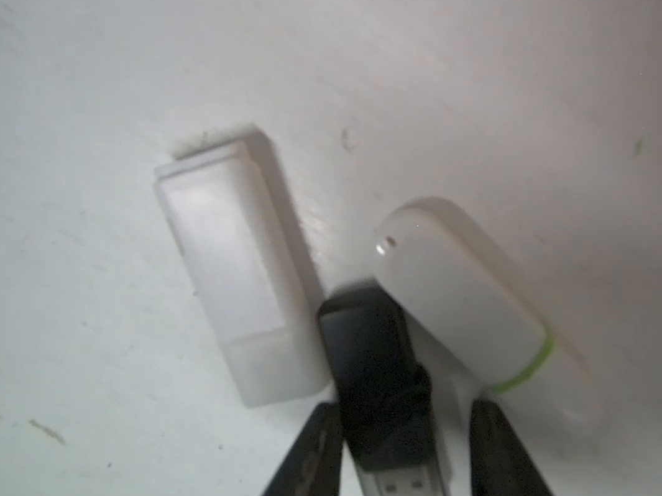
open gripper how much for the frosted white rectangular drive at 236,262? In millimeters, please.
~21 mm

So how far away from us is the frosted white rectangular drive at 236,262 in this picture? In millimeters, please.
~82 mm

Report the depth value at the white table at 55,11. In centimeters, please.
~7.5 cm

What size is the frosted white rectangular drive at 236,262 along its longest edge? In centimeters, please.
~5.3 cm

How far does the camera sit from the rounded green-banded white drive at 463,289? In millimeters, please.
~83 mm

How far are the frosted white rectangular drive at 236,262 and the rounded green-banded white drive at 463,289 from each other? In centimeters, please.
~4.5 cm

